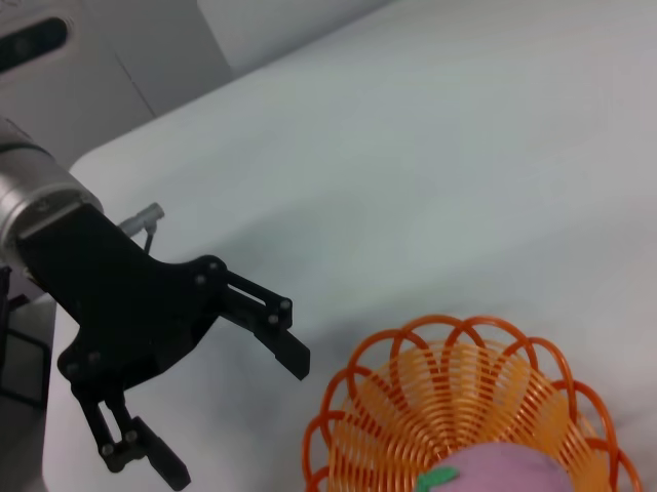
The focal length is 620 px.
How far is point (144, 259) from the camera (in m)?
0.309
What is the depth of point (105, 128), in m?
1.084
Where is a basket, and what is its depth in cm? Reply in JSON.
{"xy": [452, 401], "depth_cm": 30.0}
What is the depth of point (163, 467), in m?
0.264
